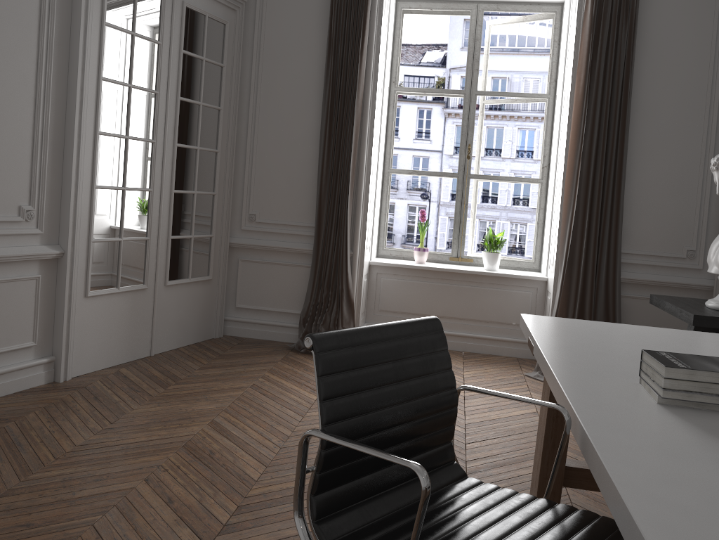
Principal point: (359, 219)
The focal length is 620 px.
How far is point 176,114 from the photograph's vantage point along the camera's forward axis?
441cm

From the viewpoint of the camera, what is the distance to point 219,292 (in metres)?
5.03

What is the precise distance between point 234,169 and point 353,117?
110cm

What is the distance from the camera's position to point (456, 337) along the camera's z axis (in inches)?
206

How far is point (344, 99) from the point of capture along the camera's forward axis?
492 centimetres

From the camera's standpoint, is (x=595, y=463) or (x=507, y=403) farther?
(x=507, y=403)

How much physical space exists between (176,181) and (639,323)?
359 cm

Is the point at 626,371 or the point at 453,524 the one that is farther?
the point at 626,371

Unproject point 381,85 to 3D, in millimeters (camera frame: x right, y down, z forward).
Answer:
(184, -1115, 5167)

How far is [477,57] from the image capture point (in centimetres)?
545

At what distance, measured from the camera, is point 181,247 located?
460cm

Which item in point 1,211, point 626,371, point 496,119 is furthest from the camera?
point 496,119

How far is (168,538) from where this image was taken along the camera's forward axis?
2.16 m

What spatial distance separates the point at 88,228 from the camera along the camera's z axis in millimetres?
3808

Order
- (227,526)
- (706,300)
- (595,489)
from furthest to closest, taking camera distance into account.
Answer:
(706,300)
(595,489)
(227,526)

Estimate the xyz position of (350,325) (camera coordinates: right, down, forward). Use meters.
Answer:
(-0.07, 0.83, 4.87)

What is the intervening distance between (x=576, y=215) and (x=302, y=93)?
233 centimetres

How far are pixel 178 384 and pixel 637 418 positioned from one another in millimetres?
2958

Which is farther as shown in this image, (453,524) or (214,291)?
(214,291)

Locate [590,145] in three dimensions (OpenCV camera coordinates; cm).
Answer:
(169, -55, 456)

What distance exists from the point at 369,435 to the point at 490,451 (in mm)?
1944

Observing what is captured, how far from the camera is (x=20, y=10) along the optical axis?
3343mm

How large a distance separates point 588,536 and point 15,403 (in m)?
3.08
